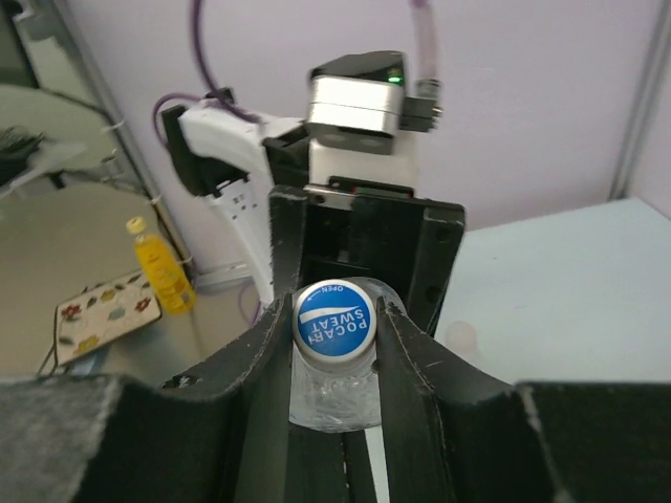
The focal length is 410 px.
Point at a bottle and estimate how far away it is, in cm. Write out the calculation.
Position in the image: (173, 290)
Opposite edges: (145, 273), (174, 257)
Apparent size = sqrt((174 - 145)^2 + (273 - 257)^2) = 33 px
Actual size: about 6.3 cm
Depth = focal length * actual size / apparent size = 410 * 6.3 / 33 = 78.3 cm
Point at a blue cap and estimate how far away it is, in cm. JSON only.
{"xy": [333, 311], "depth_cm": 12.0}
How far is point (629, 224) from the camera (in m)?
0.854
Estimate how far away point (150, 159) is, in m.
0.795
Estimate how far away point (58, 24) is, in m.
0.625
